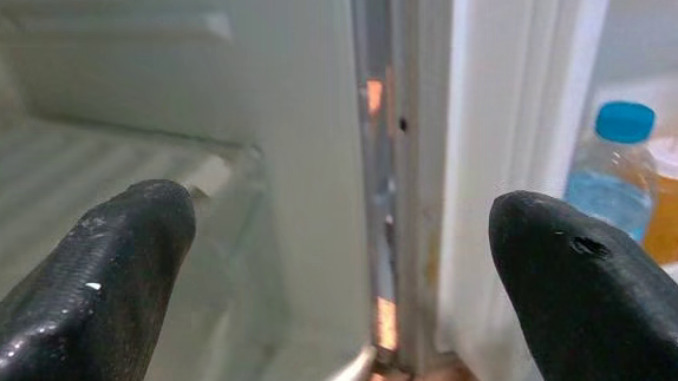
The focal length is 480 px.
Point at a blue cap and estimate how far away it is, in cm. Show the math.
Location: (626, 123)
Edge pixels: (621, 141), (628, 103)
Size in the image = sqrt((628 - 621)^2 + (141 - 103)^2) = 39 px
Real size: about 2.3 cm
Depth = focal length * real size / size in the image = 480 * 2.3 / 39 = 28.3 cm
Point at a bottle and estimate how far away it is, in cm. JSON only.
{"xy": [613, 176], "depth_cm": 29.2}
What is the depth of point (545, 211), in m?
0.083
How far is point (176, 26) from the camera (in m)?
0.324
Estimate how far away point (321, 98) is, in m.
0.318
